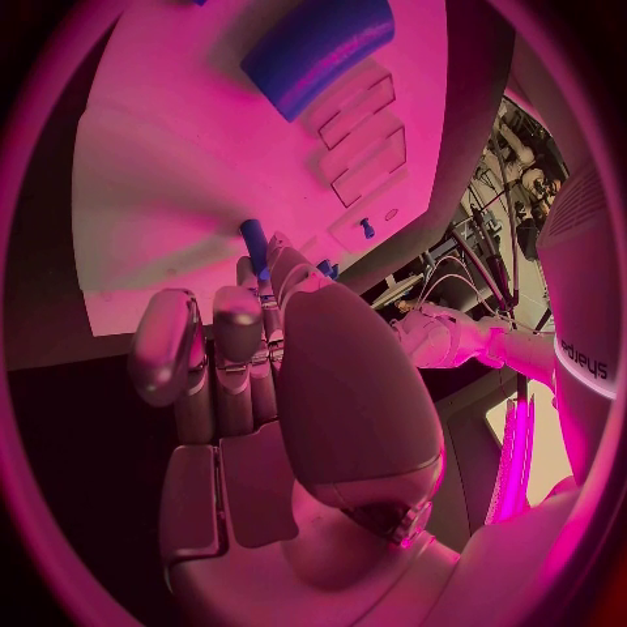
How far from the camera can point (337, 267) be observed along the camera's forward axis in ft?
0.991

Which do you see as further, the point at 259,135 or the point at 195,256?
the point at 195,256

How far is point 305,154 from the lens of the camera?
0.352ft

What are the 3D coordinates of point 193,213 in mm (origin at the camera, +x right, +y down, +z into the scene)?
(-81, -56, 101)

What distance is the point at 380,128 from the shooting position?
0.089 metres

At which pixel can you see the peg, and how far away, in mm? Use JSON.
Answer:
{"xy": [255, 244], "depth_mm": 123}

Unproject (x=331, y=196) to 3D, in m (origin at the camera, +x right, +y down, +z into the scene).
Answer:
(0.022, -0.091, 0.157)

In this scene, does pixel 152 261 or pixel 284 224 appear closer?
pixel 152 261

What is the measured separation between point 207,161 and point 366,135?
10.3 cm

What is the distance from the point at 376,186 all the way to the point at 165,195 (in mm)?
190

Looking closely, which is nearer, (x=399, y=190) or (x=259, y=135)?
(x=259, y=135)

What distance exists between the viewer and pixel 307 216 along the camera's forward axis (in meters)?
0.169

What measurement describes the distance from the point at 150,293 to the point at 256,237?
0.396ft

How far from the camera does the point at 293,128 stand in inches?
3.42

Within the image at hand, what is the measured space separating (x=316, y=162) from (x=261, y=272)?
8.1cm

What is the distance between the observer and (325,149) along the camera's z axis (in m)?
0.109

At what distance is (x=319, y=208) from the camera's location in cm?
16.5

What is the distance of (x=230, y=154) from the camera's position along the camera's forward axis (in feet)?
0.274
